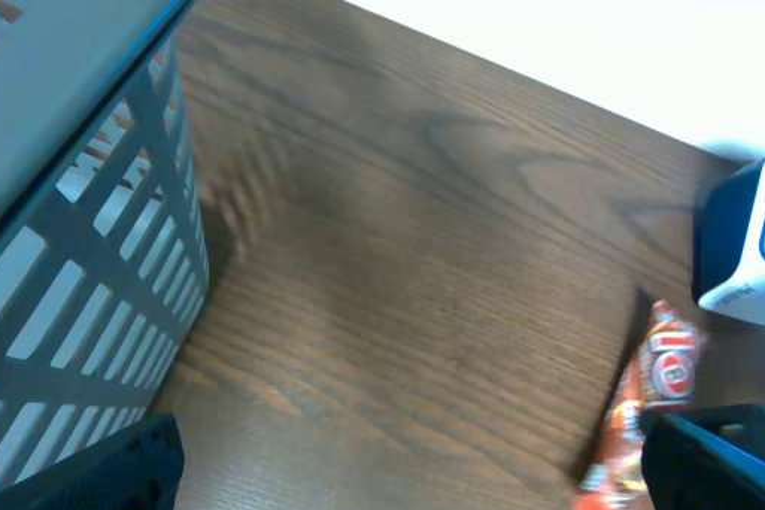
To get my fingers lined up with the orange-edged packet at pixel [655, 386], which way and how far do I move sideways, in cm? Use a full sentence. Lining my fingers up with the orange-edged packet at pixel [655, 386] takes a sideways move of 18.1 centimeters to the right.
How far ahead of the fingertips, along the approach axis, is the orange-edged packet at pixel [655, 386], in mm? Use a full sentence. The approach depth from the fingertips to the orange-edged packet at pixel [655, 386] is about 212 millimeters.
